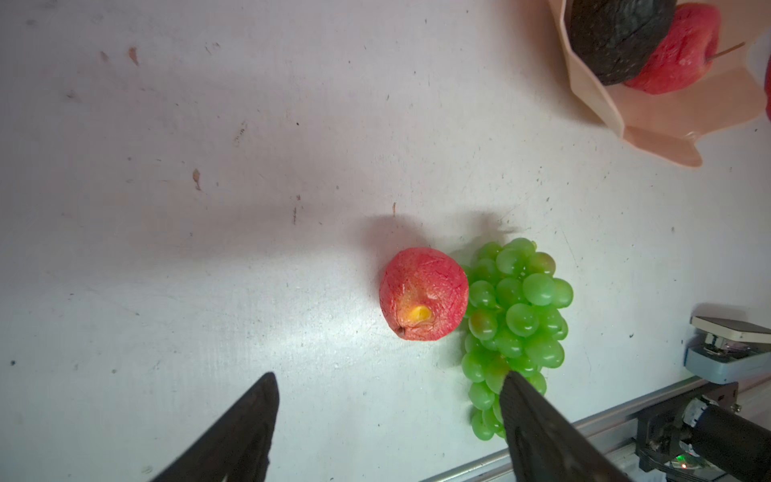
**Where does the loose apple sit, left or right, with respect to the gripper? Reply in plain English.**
I'd say right.

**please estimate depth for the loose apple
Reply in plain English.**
The camera is 0.156 m from the loose apple.

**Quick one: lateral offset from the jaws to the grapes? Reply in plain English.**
It's 0.079 m right.

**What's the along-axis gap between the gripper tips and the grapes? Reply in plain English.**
Close to 0.062 m.

